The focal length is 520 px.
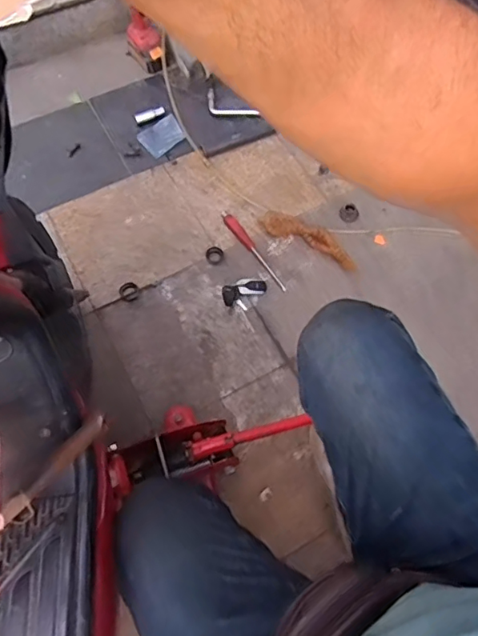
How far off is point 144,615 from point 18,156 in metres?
1.077

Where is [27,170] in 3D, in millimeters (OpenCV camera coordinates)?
(-521, -366, 1282)

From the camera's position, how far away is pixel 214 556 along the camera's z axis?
0.649 m

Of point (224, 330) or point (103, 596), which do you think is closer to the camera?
point (103, 596)

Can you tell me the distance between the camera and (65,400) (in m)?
0.583

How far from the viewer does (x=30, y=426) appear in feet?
1.933

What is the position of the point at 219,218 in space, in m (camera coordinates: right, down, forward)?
(-0.045, -0.233, 1.211)

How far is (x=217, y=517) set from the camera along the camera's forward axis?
2.284ft

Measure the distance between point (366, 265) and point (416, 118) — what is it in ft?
3.104

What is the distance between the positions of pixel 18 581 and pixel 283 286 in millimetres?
747

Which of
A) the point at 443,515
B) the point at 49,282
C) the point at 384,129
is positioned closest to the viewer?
the point at 384,129

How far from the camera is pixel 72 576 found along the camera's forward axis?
591 mm

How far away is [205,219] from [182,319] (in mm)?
257

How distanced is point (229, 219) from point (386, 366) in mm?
729

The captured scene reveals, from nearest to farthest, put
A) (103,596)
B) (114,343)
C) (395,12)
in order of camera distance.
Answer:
(395,12), (103,596), (114,343)

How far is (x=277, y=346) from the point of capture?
1.102 meters

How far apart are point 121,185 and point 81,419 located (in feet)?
2.567

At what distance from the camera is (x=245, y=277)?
115.2 cm

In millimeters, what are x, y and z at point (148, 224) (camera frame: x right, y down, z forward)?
(-211, -219, 1215)

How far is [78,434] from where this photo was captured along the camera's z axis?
606mm

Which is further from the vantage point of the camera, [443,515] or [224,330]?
[224,330]

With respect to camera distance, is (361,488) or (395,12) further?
(361,488)

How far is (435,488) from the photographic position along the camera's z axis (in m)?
0.534
